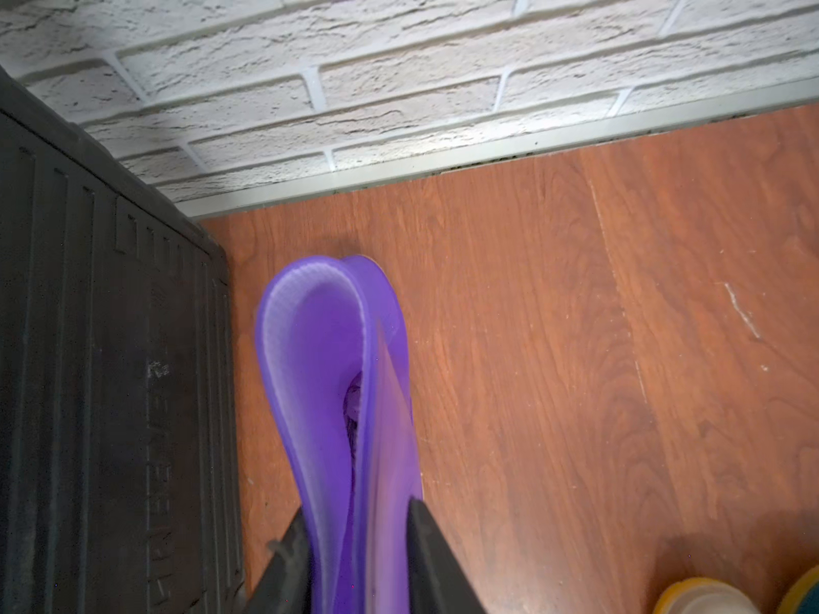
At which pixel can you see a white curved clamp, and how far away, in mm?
white curved clamp not visible
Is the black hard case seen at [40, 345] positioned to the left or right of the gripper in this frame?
left
